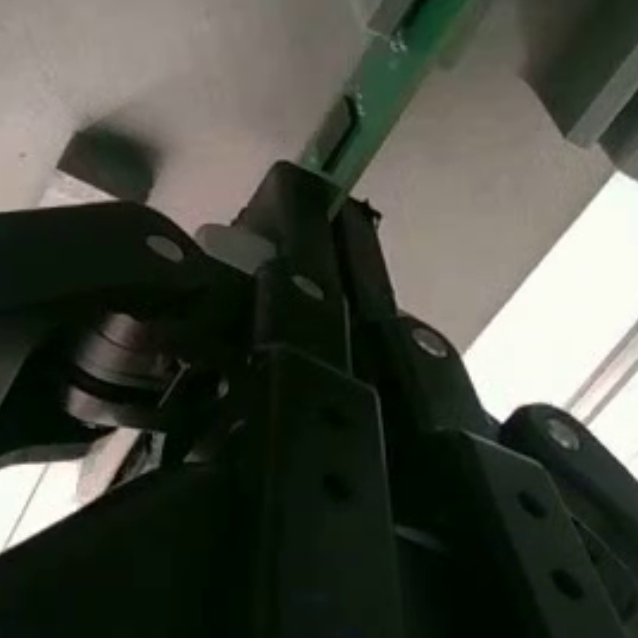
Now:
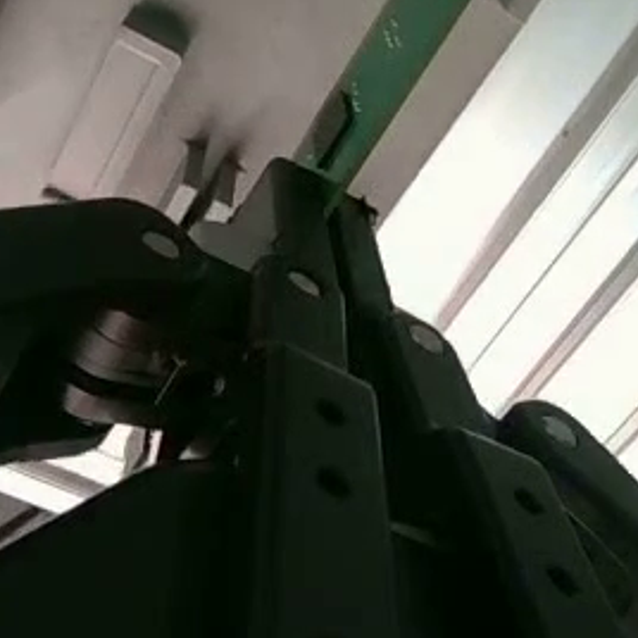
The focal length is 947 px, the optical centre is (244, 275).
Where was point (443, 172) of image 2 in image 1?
[500, 338]
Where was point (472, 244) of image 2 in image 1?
hidden
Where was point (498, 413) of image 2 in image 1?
hidden
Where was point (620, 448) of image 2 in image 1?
out of view
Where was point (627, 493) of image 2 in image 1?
on the gripper
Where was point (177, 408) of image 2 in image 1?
on the gripper
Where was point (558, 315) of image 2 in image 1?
out of view
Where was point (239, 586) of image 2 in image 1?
on the gripper
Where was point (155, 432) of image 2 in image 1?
on the gripper
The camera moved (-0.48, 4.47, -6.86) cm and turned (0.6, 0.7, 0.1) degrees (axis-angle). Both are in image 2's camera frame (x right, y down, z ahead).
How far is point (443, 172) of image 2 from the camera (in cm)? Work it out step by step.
In image 1: (500, 338)
Lens distortion: small
Without the rotation = (500, 338) rotated by (-0.6, -0.7, -0.1) degrees = (488, 347)
Shift in y = 347 - 172 = 175 px
Pixels from centre = 347 - 275 = 72 px
Depth = (focal length * move down - pixels from centre * move ahead) / shift = (947 * 4.47 - 72 * (-6.86)) / 175 = (4233.09 - (-493.92)) / 175 = 4727.01 / 175 = 27.0 cm
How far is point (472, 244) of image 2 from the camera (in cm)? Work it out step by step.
In image 1: hidden, so can't triangulate
Depth: about 28.1 cm
